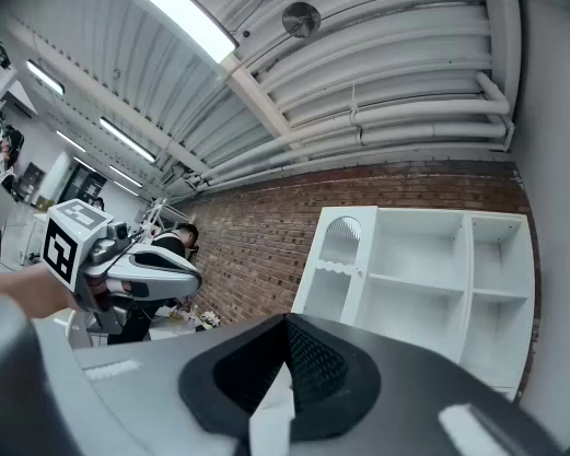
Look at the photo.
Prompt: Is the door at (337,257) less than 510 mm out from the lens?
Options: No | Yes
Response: No

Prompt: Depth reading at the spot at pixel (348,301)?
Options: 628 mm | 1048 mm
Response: 628 mm

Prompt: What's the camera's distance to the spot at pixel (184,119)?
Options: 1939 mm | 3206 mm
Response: 1939 mm

